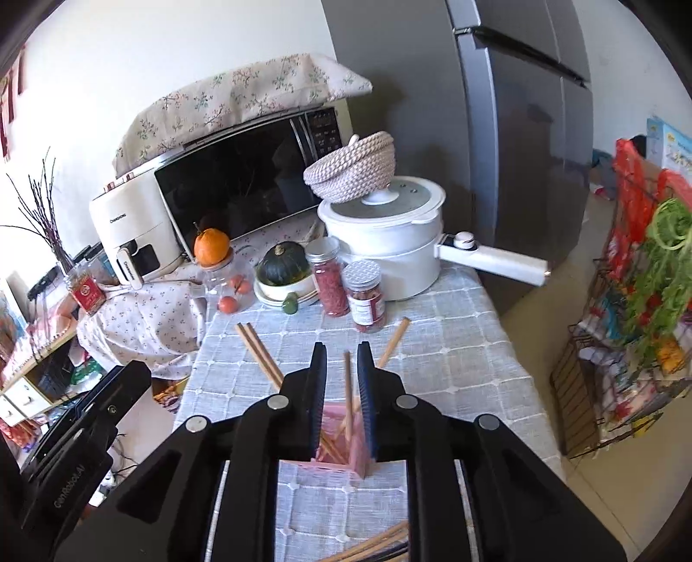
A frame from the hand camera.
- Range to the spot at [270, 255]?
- 549 millimetres
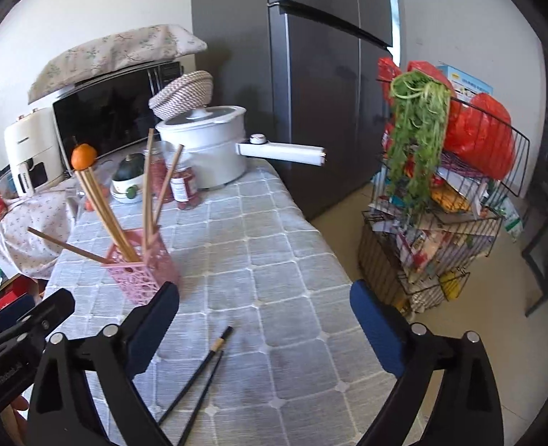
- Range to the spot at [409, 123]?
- 273 millimetres
